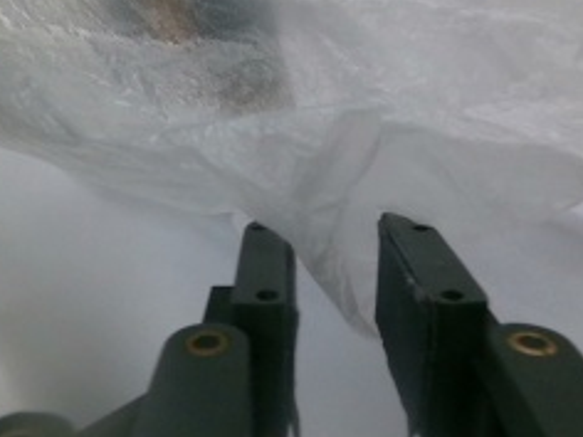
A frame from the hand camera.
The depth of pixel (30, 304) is 210 mm.
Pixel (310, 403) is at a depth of 175 mm.
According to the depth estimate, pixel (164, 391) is 61 mm from the camera.
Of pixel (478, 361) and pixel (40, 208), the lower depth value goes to pixel (478, 361).
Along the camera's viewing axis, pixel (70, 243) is 231 mm out.
